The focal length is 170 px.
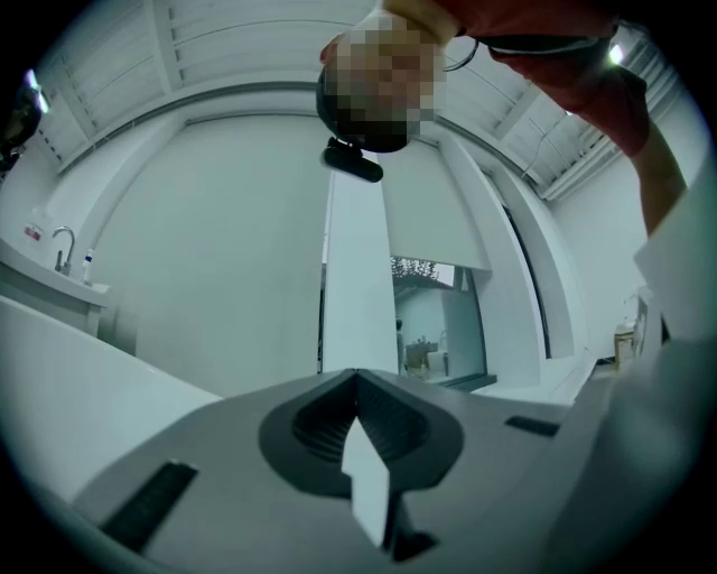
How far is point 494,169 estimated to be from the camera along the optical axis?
1550 millimetres

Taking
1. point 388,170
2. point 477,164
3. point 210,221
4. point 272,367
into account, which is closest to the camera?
point 272,367

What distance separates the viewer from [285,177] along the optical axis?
0.781m

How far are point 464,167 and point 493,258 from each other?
0.842 meters

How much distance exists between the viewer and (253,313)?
54.8 cm

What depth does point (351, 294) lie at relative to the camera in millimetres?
482

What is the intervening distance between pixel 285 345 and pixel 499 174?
8.971ft

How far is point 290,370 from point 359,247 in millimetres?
478

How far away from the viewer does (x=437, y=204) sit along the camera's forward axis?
994 mm

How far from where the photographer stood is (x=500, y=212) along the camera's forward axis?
870 millimetres

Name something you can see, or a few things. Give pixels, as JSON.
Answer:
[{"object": "faucet", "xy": [66, 268]}]

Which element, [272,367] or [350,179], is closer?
[272,367]

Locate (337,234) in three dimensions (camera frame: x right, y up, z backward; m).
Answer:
(-0.073, 0.175, -0.537)

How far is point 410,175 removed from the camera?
40.86 inches

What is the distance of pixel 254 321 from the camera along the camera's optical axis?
0.541 meters

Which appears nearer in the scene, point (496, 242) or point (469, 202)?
point (496, 242)

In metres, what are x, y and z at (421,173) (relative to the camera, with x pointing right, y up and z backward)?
(0.465, 0.868, -1.092)

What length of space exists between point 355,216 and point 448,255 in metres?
0.578
